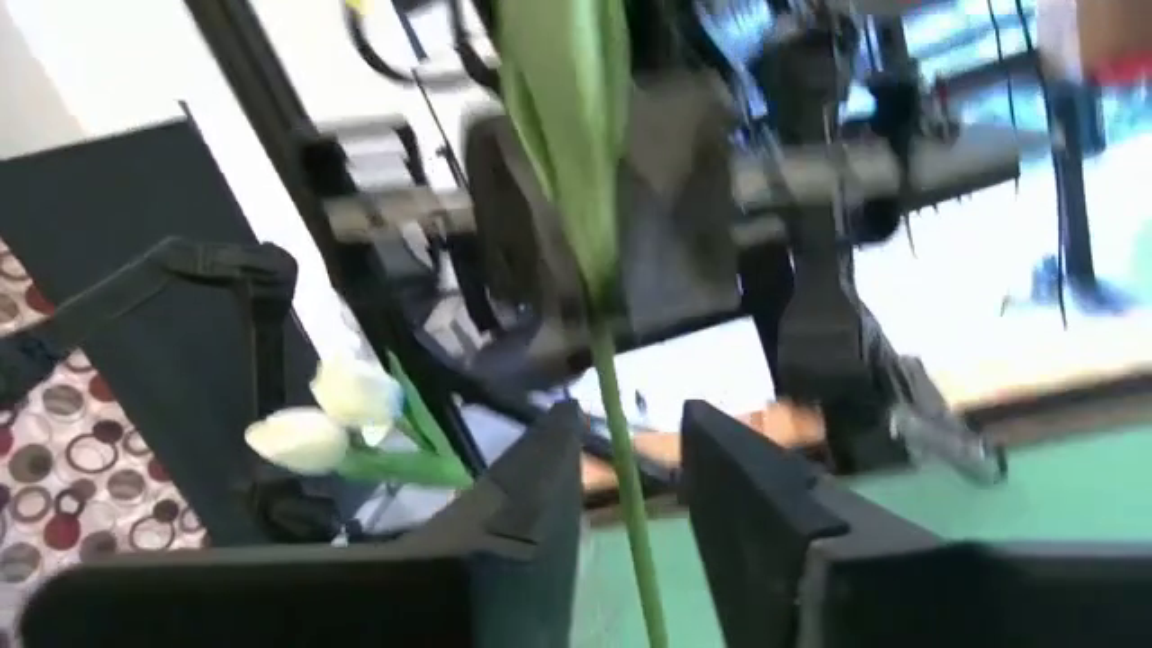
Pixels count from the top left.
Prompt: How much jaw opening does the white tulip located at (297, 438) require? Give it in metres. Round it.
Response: Around 0.04 metres across.

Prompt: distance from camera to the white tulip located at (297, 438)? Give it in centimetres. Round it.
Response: About 29 centimetres from the camera.

